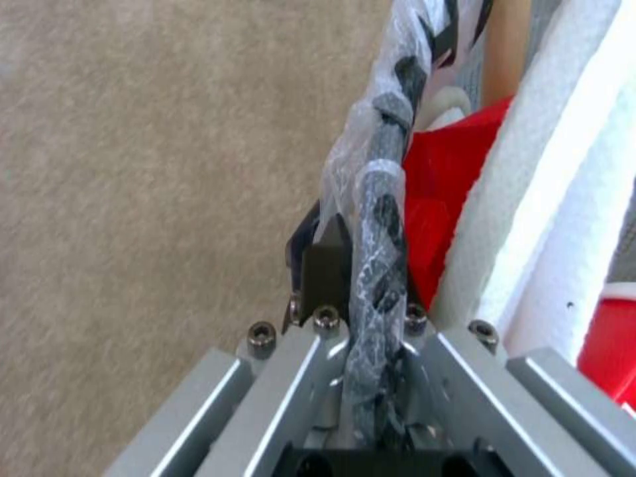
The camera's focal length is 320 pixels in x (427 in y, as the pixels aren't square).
The distance between the lens and the spot at pixel 169,55 is 49.4 cm.
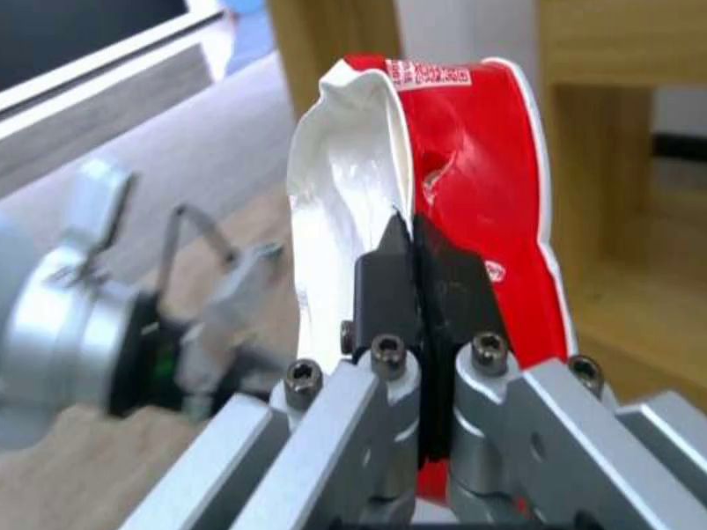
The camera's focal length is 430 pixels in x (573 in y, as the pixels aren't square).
The distance between the lens and the spot at pixel 467,128 is 16.3 cm.
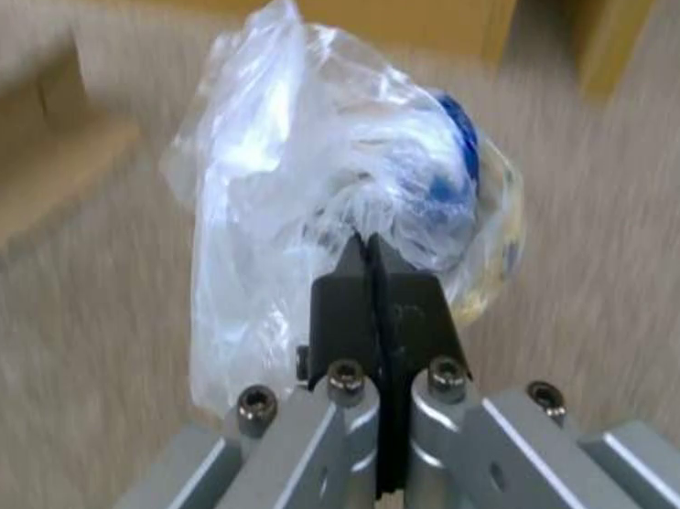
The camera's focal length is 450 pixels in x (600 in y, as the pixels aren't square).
The distance between the lens and the spot at pixel 353,12 is 39.6 cm.
